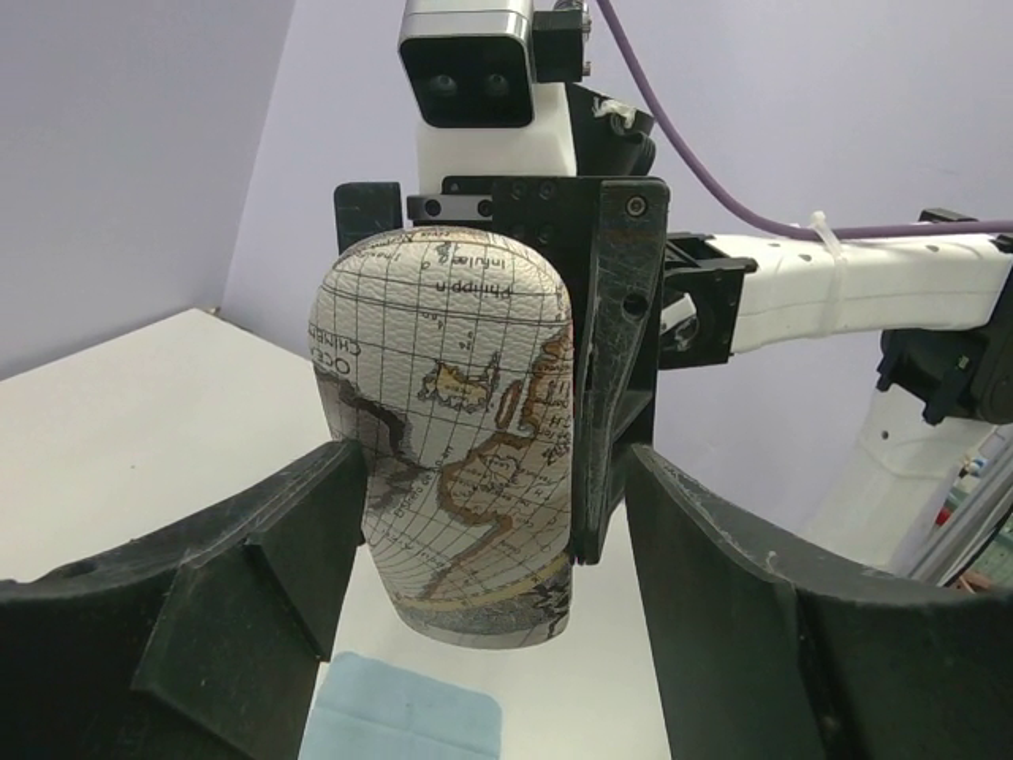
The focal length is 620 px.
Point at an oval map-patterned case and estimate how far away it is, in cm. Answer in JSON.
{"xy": [440, 325], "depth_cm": 12.9}
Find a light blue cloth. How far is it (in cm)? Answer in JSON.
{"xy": [374, 711], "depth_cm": 43.3}
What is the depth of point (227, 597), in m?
0.079
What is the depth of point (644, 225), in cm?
19.9
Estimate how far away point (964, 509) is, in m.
0.748
